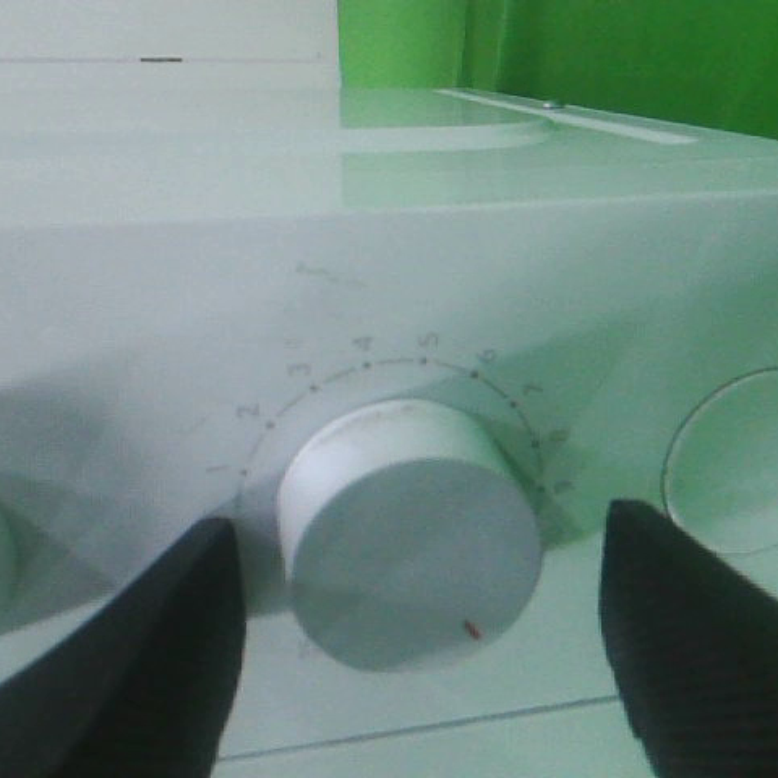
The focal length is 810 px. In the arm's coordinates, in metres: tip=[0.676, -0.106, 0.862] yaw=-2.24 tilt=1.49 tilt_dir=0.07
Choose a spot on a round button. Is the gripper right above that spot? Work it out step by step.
Round button: pixel (762, 459)
Where the gripper would land: (402, 570)
Error right in the picture ≈ 0.003 m
Error up in the picture ≈ 0.019 m
Picture right, in the arm's axes = (cos(yaw), sin(yaw)) = (cos(-2.24), sin(-2.24)) = (-0.620, -0.784)
Picture up, in the arm's axes = (-sin(yaw), cos(yaw)) = (0.784, -0.620)
Move = error right × picture right + error up × picture up = 0.003 × (-0.620, -0.784) + 0.019 × (0.784, -0.620) = (0.013, -0.014) m
Target = tip + move = (0.676, -0.106) + (0.013, -0.014) = (0.689, -0.120) m
Length of the move = √(0.013² + (-0.014)²) = 0.019 m
Lined up (within 0.02 m)? 0.019 < 0.02, so yes
